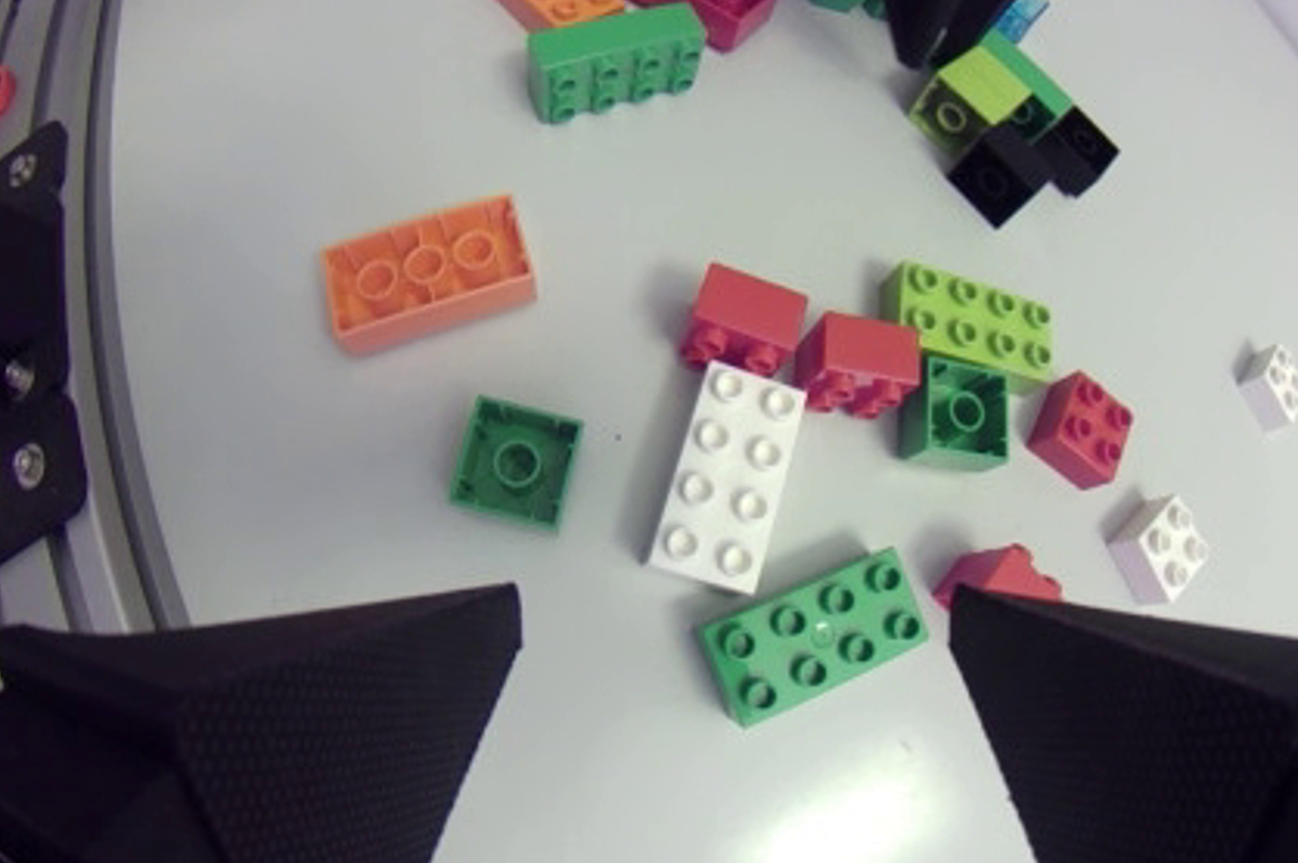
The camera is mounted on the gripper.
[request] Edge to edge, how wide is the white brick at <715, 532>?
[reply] 3.0 cm
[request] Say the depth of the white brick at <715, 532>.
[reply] 19.6 cm
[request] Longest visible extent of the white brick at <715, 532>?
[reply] 6.2 cm
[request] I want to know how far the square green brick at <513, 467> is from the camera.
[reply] 19.3 cm
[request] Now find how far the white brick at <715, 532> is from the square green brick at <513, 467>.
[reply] 6.0 cm
